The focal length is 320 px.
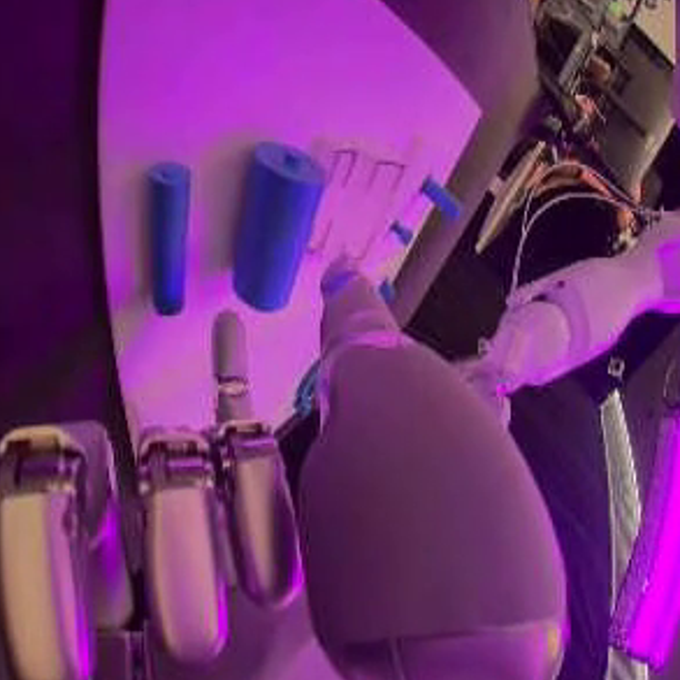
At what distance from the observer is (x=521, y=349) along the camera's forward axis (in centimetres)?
38.0

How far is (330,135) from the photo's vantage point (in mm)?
162

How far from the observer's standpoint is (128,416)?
0.150 metres

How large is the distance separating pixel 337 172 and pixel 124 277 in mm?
117

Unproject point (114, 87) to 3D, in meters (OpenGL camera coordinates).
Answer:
(-0.063, 0.062, -0.067)

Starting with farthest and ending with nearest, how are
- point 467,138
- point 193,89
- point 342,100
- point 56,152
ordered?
1. point 467,138
2. point 342,100
3. point 193,89
4. point 56,152

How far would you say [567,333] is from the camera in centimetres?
37.3

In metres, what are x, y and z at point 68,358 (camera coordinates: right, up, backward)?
(-0.114, -0.002, -0.101)

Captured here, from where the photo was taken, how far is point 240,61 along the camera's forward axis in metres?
0.096

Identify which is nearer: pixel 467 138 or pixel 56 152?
pixel 56 152

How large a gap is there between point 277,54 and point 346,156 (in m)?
0.065

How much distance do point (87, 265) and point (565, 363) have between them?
1.650 ft

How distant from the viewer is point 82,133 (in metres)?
0.067

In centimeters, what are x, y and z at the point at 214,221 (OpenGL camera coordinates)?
(-5.6, 4.4, -13.2)

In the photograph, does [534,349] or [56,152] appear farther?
[534,349]

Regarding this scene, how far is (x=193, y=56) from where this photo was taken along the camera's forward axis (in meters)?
0.082

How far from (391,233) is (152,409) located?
0.815 feet

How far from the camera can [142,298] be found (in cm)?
12.0

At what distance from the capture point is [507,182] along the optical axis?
1.474 m

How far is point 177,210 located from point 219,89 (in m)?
0.040

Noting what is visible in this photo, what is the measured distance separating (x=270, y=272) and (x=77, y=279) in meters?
0.082

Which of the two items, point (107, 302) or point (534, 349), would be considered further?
point (534, 349)

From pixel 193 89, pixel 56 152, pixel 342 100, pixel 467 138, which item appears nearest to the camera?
pixel 56 152
